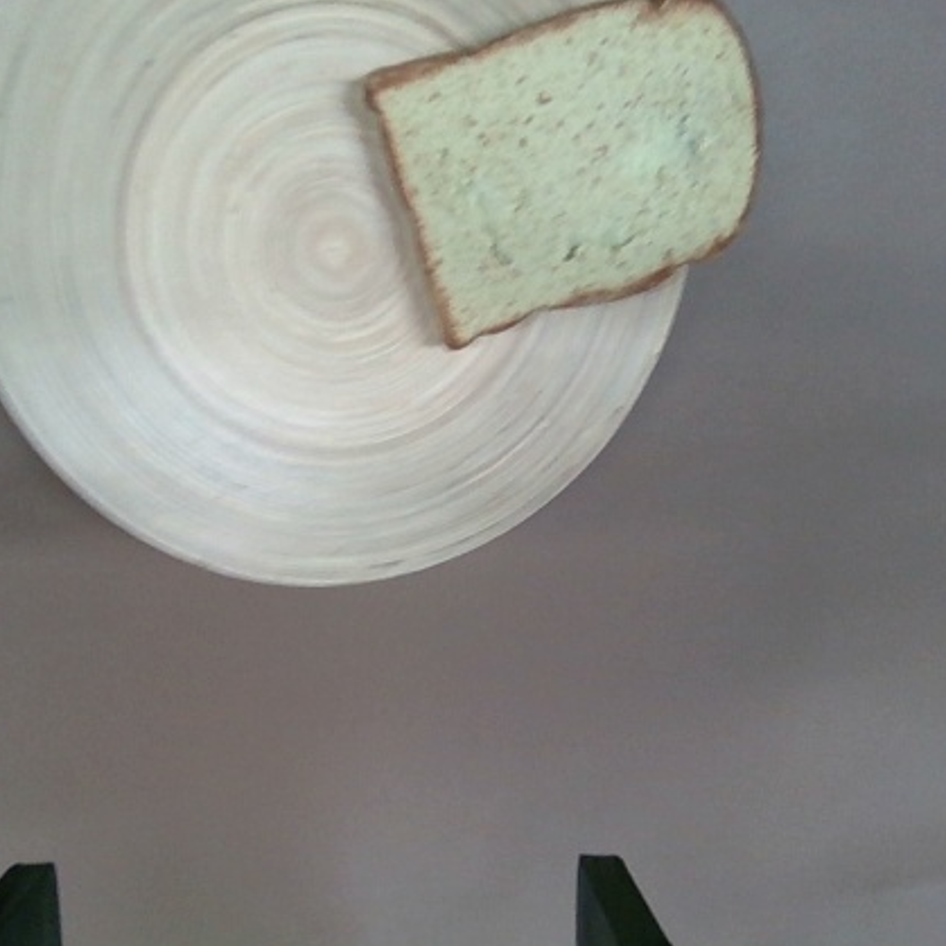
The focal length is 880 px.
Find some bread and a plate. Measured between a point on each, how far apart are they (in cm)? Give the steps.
Bread: at (574, 163), depth ≈ 35.2 cm
Plate: at (213, 290), depth ≈ 38.0 cm
Offset in the image plane ≈ 15.7 cm
Depth offset = 38.0 - 35.2 = 2.8 cm
Distance = √(offset in the image plane² + depth offset²) = √(15.7² + 2.8²) = 15.9 cm
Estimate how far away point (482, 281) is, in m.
0.378
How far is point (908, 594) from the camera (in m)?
0.559
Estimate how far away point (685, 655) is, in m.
0.540
